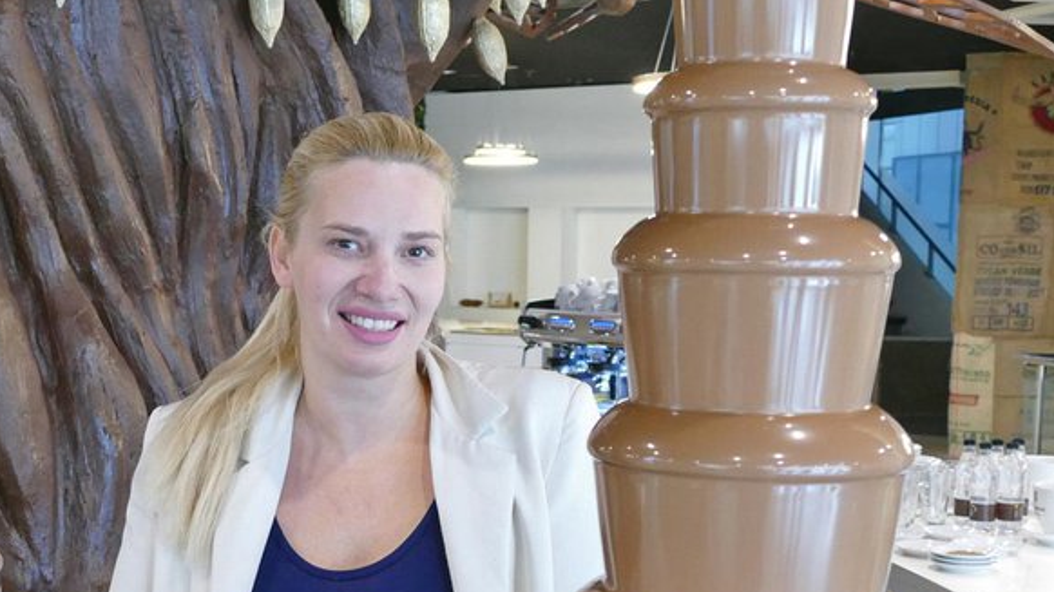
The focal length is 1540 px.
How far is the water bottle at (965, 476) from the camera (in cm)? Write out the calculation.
Edge pixels: (970, 437), (957, 525)
Actual size ≈ 24.6 cm
Size in the image = √((970 - 957)² + (525 - 437)²) = 89 px
Distance from the camera = focal length × actual size / size in the image = 1540 × 24.6 / 89 = 425.7 cm
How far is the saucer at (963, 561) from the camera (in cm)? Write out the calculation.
Edge pixels: (929, 559), (998, 561)
Actual size ≈ 16.2 cm
Size in the image = √((998 - 929)² + (561 - 559)²) = 69 px
Distance from the camera = focal length × actual size / size in the image = 1540 × 16.2 / 69 = 361.6 cm
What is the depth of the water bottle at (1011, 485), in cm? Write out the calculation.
Edge pixels: (1013, 440), (1013, 543)
Actual size ≈ 27.1 cm
Size in the image = 543 - 440 = 103 px
Distance from the camera = focal length × actual size / size in the image = 1540 × 27.1 / 103 = 405.2 cm
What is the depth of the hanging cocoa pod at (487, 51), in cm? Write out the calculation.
Edge pixels: (478, 18), (503, 85)
Actual size ≈ 16.4 cm
Size in the image = √((503 - 478)² + (85 - 18)²) = 72 px
Distance from the camera = focal length × actual size / size in the image = 1540 × 16.4 / 72 = 350.8 cm
